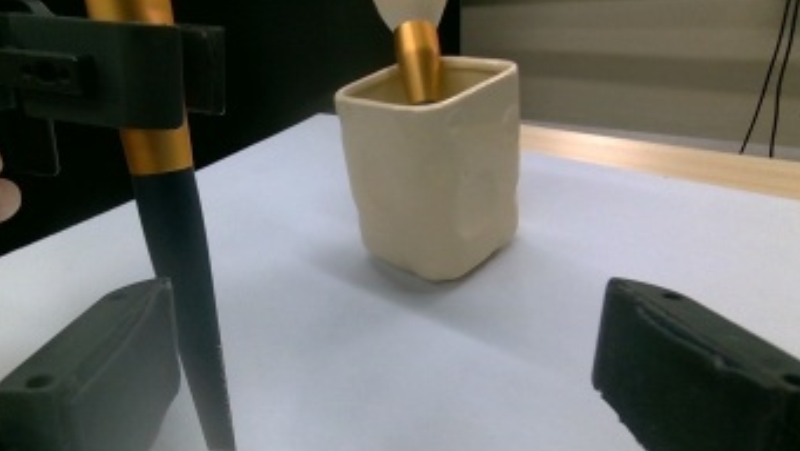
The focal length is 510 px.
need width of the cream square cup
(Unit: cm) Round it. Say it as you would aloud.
ten centimetres

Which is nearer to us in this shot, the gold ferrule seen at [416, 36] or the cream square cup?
the cream square cup

